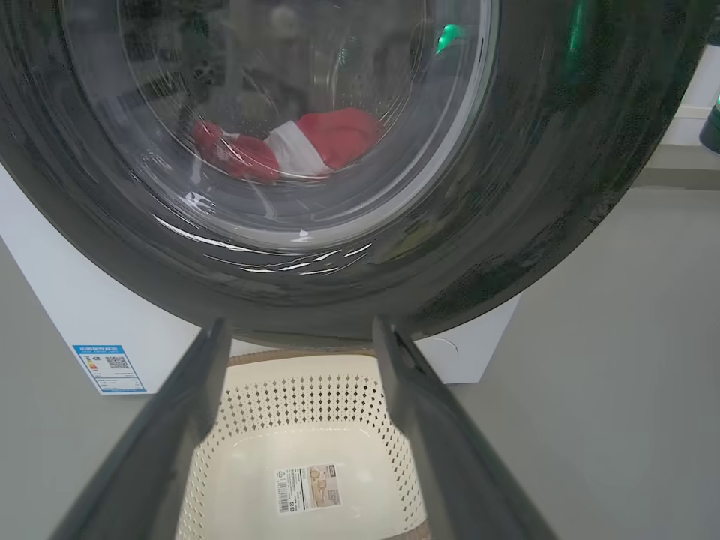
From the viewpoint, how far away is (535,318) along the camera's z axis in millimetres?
738

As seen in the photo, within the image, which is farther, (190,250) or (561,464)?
(561,464)

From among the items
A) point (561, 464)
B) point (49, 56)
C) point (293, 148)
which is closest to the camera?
point (49, 56)

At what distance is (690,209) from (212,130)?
1.36 m

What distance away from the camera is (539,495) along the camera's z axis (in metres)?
0.48

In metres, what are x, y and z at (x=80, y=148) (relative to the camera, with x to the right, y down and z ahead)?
(-0.236, -0.103, 0.277)

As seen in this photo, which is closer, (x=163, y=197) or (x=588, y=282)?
(x=163, y=197)

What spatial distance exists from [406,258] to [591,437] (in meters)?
0.42

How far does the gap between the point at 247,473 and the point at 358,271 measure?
0.31 metres

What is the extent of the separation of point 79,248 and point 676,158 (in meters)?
1.71

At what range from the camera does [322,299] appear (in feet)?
1.25

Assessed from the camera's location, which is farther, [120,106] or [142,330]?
[142,330]

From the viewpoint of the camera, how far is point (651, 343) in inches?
27.88

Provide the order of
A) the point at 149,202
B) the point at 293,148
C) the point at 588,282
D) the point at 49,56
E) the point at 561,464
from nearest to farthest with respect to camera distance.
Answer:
the point at 49,56 → the point at 149,202 → the point at 293,148 → the point at 561,464 → the point at 588,282

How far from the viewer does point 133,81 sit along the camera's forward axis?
314mm

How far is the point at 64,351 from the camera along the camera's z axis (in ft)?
1.86

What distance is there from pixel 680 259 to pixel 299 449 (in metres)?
0.98

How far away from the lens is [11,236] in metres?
0.32

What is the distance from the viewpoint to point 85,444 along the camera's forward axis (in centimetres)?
46.3

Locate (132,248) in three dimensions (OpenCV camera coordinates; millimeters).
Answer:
(-217, -20, 324)

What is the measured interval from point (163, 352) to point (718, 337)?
3.152 feet

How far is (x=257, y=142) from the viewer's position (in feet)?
1.33

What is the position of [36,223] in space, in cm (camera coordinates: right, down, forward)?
(-32.0, -4.6, 31.9)
